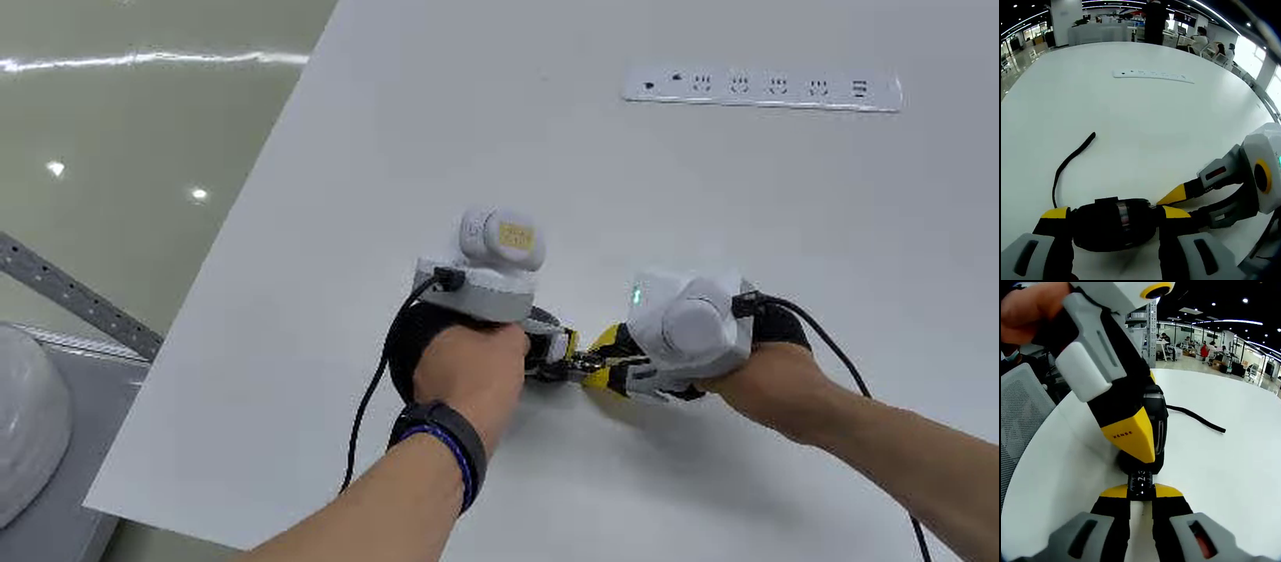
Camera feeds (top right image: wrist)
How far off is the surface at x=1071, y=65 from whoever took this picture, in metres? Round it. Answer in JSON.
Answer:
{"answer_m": 0.36}
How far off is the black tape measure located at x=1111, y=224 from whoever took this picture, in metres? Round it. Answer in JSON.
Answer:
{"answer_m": 0.07}
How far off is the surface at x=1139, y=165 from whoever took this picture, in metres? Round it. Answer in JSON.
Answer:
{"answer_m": 0.19}
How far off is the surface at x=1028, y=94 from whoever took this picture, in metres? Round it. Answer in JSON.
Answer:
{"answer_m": 0.25}
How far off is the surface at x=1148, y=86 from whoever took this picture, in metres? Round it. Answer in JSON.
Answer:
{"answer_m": 0.32}
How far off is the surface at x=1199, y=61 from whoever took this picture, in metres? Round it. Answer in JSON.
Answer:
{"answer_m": 0.69}
